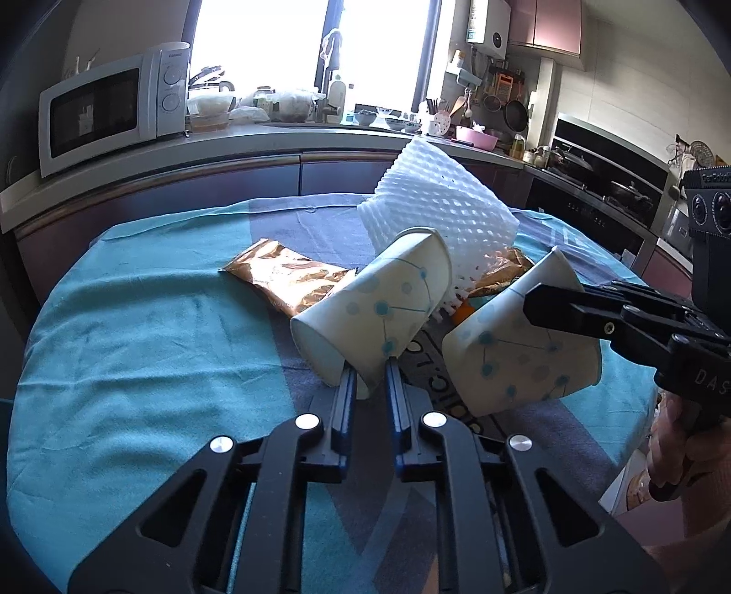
Q1. Would you say pixel 454,108 or pixel 406,427 is farther from the camera? Return JSON.
A1. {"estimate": "pixel 454,108"}

Q2. How far off is pixel 607,309 from whoever took this picture (cm)? A rough figure will do. Return JSON.
A2. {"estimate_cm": 8}

Q3. 8 centimeters: is pixel 473,490 farther than that from the camera? Return JSON.
A3. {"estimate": false}

Q4. Please determine whether pixel 366,98 is closer to the camera than pixel 522,378. Return JSON.
A4. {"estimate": false}

Q5. Judge whether pixel 258,409 lies more than 8.7 centimeters away from the camera. Return JSON.
A5. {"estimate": true}

Q6. Not the pixel distance, the real one: how far is pixel 522,378 from pixel 473,490 (cm)? A rough figure will do. Return JSON.
A6. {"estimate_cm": 8}

